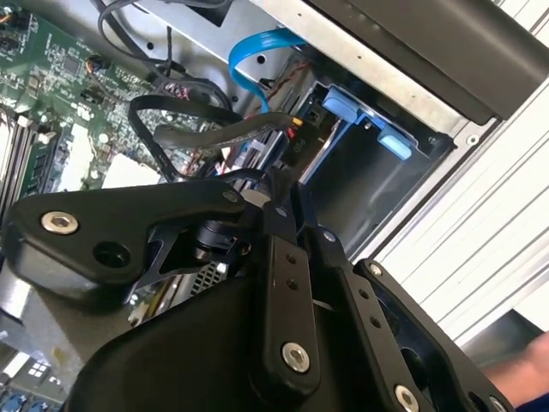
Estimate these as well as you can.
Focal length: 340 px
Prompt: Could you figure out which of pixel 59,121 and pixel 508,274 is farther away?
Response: pixel 508,274

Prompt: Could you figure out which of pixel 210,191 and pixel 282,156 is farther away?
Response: pixel 282,156

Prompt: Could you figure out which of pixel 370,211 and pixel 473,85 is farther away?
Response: pixel 370,211

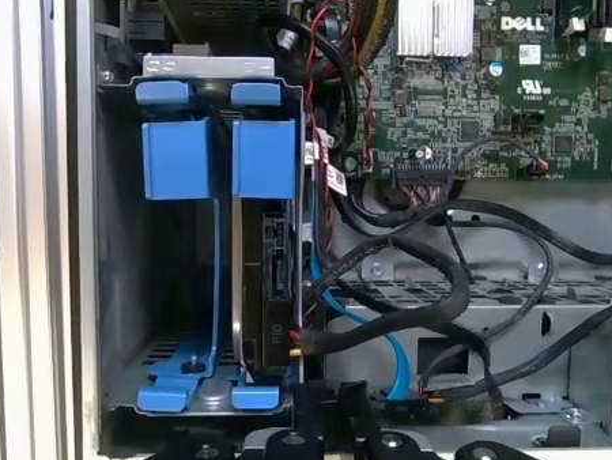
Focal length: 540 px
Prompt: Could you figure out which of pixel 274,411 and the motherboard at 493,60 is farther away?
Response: the motherboard at 493,60

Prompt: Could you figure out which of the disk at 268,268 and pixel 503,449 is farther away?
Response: the disk at 268,268

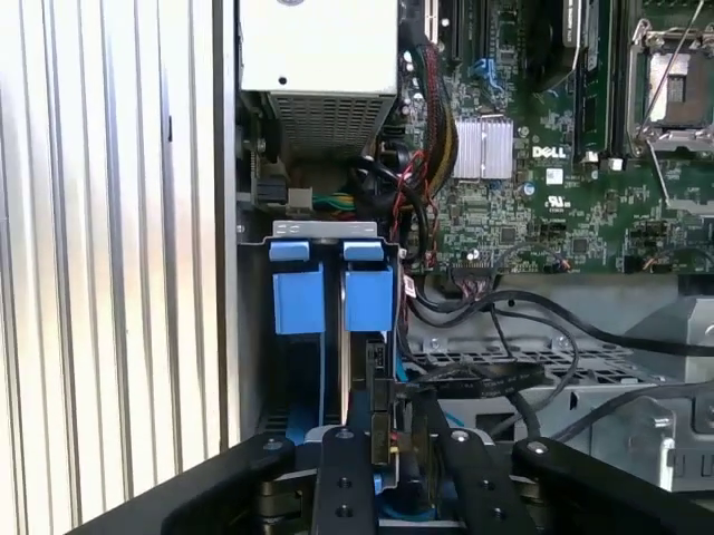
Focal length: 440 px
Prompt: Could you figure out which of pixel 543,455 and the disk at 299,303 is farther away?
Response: the disk at 299,303

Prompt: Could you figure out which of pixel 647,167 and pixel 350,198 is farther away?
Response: pixel 647,167

